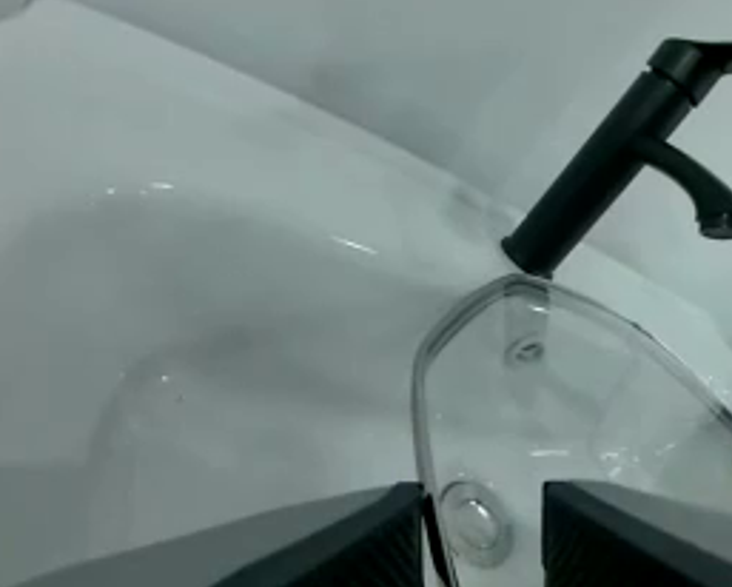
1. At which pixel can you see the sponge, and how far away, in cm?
Not found.
2. Depth of the faucet from the viewer (cm)?
21.2
